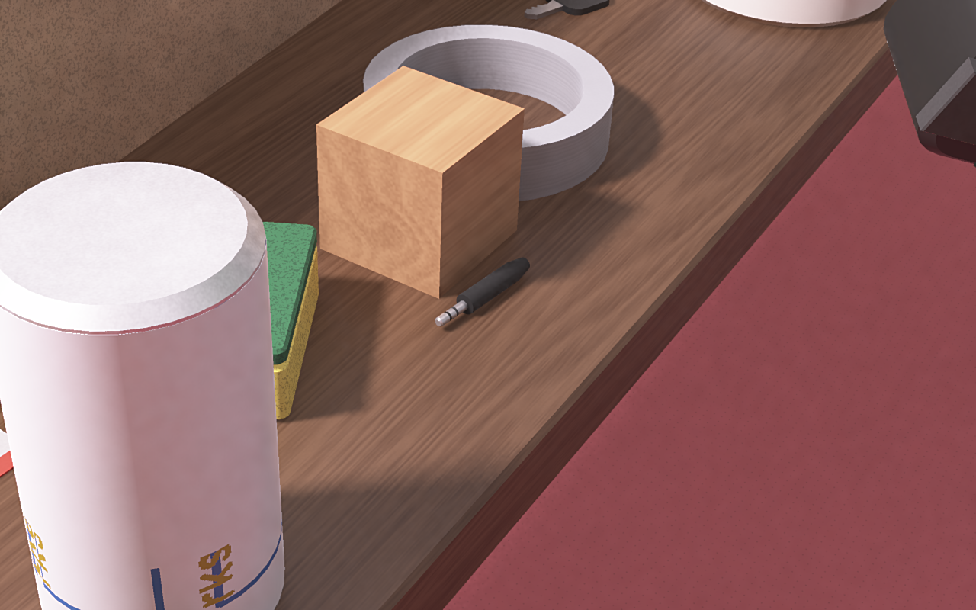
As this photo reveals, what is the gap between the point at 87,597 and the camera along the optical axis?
38.8cm

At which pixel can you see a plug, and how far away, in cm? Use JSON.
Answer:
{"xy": [486, 290], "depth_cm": 53.8}

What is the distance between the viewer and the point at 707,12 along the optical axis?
73.0 cm

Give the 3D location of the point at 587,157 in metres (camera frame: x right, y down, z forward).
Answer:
(0.039, -0.057, 0.603)

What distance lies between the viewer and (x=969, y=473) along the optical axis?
1688 mm

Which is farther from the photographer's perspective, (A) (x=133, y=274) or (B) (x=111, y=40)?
(B) (x=111, y=40)

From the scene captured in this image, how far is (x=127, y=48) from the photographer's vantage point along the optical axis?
58.9 centimetres

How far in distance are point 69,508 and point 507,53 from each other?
1.113 feet

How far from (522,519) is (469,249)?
3.551ft

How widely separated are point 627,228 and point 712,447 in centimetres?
115.2

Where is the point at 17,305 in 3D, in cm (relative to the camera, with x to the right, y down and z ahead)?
(-10.3, 0.0, 33.8)

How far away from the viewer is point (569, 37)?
2.309 ft

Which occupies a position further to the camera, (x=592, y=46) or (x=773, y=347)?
(x=773, y=347)

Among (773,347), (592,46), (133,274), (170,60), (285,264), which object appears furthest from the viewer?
(773,347)

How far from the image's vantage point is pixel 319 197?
1.809 feet

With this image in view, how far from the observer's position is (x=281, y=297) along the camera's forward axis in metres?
0.49

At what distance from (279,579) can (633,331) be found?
0.555 ft

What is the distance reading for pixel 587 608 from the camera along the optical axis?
151.2 cm
